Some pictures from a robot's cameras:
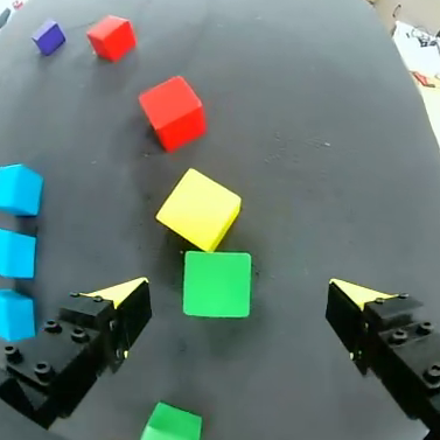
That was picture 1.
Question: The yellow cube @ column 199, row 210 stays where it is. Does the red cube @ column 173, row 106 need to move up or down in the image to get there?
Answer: down

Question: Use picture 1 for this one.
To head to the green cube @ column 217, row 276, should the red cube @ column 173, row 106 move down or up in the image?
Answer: down

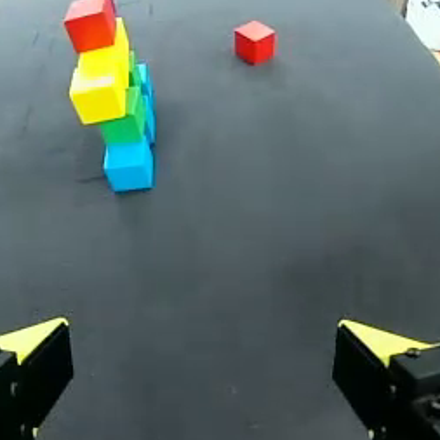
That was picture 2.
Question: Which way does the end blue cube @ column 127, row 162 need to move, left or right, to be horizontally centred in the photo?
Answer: right

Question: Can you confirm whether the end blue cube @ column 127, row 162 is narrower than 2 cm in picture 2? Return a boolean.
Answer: false

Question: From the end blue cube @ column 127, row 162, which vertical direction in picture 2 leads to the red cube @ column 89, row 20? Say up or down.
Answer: up

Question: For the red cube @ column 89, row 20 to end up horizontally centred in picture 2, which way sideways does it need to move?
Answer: right

